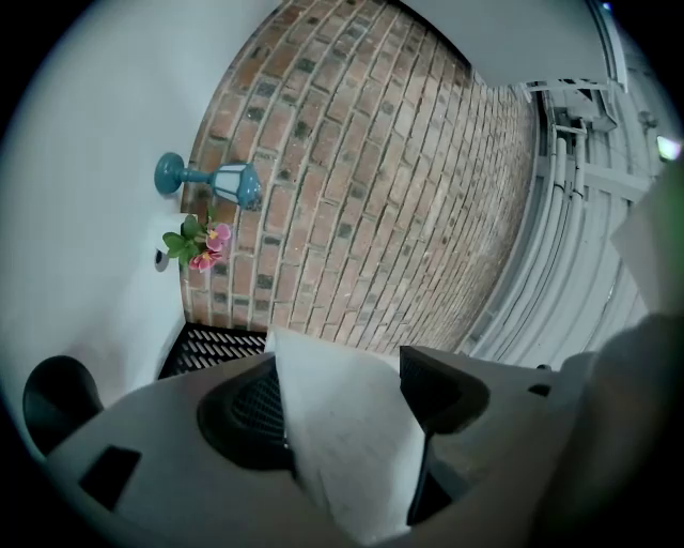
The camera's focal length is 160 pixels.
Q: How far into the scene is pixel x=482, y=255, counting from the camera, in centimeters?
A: Pixel x=482, y=255 sits about 73.1 centimeters away.
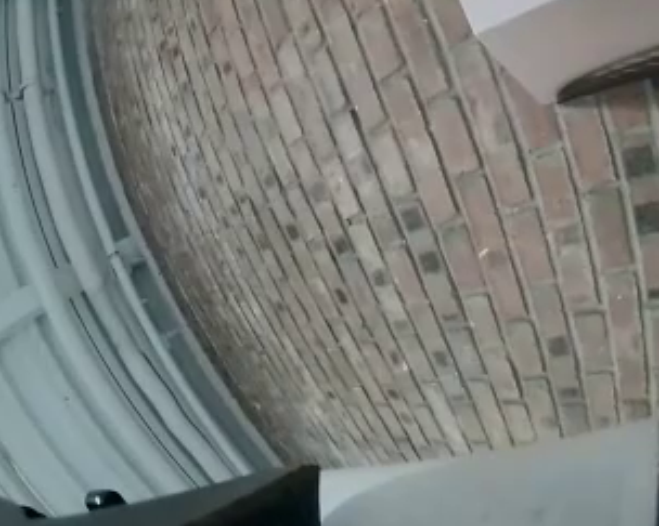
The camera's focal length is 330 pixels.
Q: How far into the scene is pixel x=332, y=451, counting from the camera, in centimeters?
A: Pixel x=332, y=451 sits about 106.2 centimeters away.
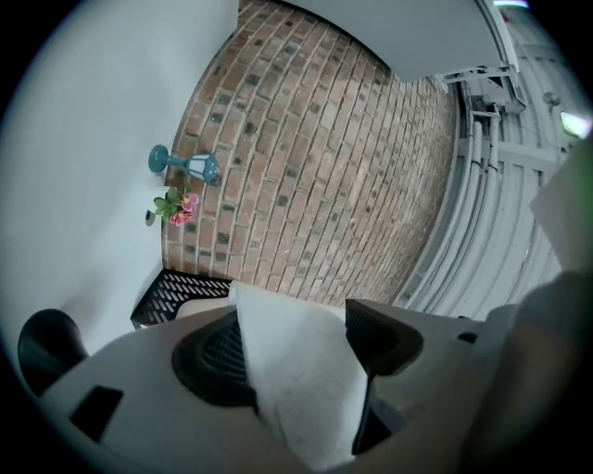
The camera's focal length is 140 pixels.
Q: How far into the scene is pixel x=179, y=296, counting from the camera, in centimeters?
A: Pixel x=179, y=296 sits about 34.5 centimeters away.
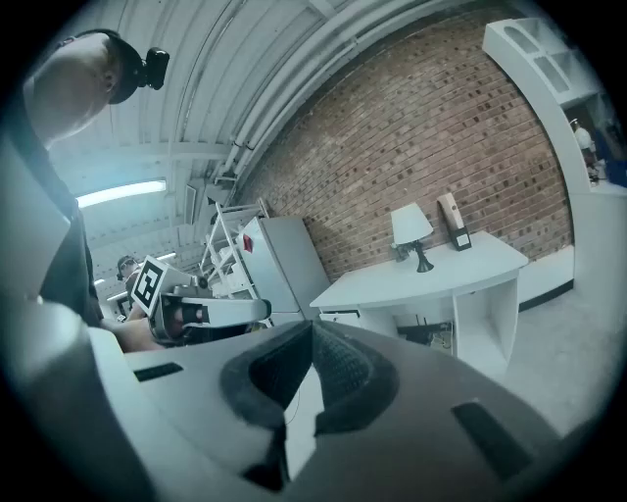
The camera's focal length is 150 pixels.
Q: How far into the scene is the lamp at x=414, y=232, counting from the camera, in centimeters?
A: The lamp at x=414, y=232 sits about 61.5 centimeters away.
